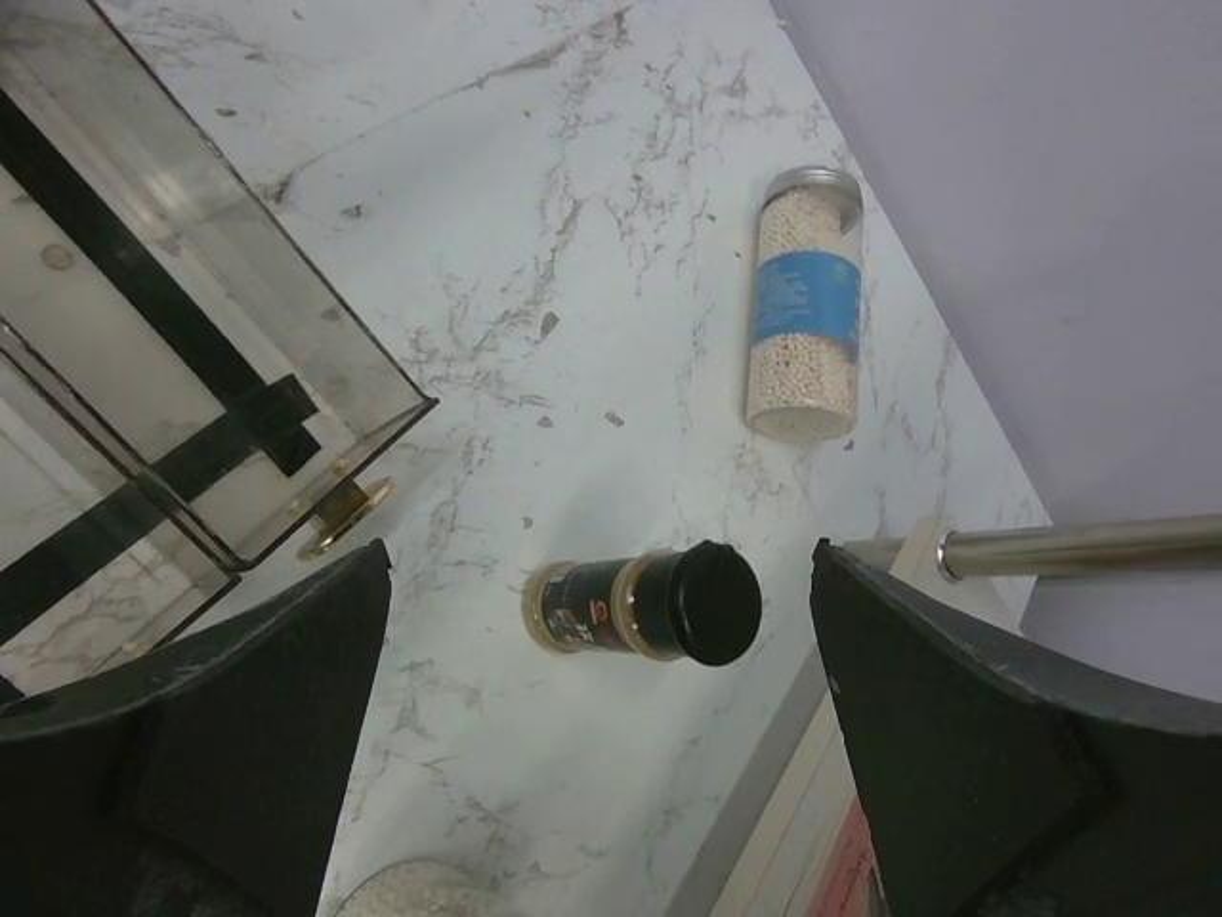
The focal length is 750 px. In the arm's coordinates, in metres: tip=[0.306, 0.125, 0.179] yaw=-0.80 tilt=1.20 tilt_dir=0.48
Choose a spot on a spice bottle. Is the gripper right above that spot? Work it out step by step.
Spice bottle: pixel (659, 606)
Going straight down, the gripper lands at: (340, 600)
Gap right in the picture ≈ 0.076 m
Gap up in the picture ≈ -0.005 m
Picture right, in the arm's axes = (cos(yaw), sin(yaw)) = (cos(-0.80), sin(-0.80)) = (0.697, -0.717)
Picture up, in the arm's axes = (-sin(yaw), cos(yaw)) = (0.717, 0.697)
Move = gap right × picture right + gap up × picture up = 0.076 × (0.697, -0.717) + (-0.005) × (0.717, 0.697) = (0.049, -0.058) m
New position = tip + move = (0.306, 0.125) + (0.049, -0.058) = (0.355, 0.067) m
Distance to move = √(0.049² + (-0.058)²) = 0.076 m
Lined up (within 0.02 m)? 0.076 ≥ 0.02, so no
